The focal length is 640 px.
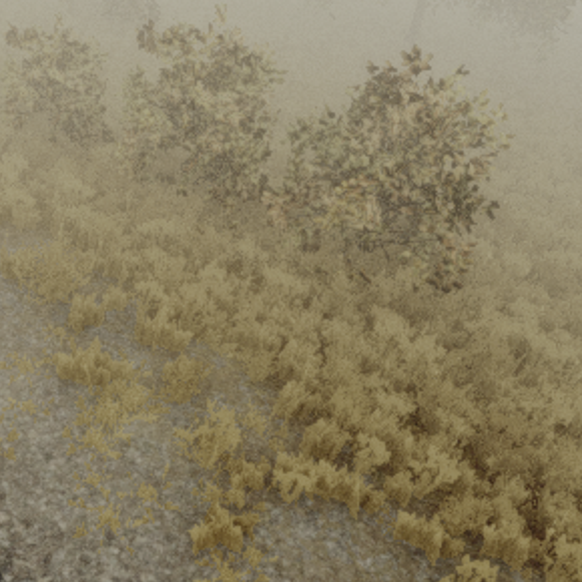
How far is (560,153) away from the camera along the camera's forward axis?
55.4ft

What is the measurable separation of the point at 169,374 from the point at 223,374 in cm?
88

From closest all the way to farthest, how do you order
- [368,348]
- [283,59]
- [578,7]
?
[368,348]
[283,59]
[578,7]

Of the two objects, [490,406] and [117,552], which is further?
[490,406]

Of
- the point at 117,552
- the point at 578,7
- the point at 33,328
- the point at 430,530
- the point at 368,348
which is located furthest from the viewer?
the point at 578,7

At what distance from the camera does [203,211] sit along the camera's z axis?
10.4 m

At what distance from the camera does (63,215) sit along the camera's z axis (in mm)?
9058

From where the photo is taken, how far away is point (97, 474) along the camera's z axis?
5.45 m

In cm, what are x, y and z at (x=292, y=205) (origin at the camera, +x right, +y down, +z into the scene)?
(-6, -125, 954)

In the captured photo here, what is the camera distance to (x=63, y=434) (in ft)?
18.9

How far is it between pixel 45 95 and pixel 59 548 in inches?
354

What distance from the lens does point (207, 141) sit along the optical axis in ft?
31.5

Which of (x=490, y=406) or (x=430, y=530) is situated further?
(x=490, y=406)

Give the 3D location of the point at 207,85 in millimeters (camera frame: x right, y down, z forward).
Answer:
(-1431, -3381, 10492)

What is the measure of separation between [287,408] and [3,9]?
16548 millimetres

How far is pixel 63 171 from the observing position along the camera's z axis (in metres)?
9.79

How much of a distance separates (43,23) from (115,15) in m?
3.06

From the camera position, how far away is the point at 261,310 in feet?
27.3

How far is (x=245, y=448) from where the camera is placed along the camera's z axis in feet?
20.8

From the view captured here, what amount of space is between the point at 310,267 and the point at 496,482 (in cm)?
361

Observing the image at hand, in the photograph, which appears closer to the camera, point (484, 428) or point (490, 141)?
point (484, 428)

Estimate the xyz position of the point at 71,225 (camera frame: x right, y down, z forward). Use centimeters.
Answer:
(-330, -97, 916)
